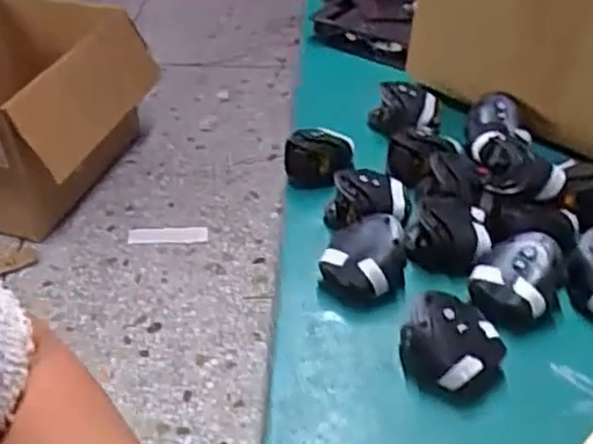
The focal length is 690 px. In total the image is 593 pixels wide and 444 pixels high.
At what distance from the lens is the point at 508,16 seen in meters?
0.762

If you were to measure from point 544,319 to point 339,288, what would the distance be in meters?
0.138

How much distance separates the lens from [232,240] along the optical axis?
1672mm

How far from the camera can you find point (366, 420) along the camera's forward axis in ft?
1.365

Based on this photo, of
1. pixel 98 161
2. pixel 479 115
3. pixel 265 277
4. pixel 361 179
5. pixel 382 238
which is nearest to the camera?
pixel 382 238

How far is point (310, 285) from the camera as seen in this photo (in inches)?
19.89

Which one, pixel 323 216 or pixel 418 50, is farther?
pixel 418 50

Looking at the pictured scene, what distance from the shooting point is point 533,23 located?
774mm

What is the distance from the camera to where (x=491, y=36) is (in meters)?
0.793

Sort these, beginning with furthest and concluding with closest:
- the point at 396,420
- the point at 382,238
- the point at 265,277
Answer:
the point at 265,277, the point at 382,238, the point at 396,420

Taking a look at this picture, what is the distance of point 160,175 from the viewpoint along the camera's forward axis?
1.859m

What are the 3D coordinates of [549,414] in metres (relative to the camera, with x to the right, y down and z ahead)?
(0.148, 0.114, 0.416)

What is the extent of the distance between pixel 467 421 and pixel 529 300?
94mm

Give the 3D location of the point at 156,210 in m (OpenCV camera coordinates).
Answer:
(-0.365, -0.029, 1.762)

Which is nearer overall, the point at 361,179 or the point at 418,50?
the point at 361,179

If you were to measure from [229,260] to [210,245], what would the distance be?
0.090 metres

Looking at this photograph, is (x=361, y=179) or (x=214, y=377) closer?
(x=361, y=179)

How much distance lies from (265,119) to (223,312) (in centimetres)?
71.9

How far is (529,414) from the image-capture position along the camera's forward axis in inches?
16.44

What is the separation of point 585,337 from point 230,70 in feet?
6.229

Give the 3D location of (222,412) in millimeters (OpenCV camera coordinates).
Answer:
(-140, 357, 1271)

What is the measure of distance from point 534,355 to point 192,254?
121.9 centimetres

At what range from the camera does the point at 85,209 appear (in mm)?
1701
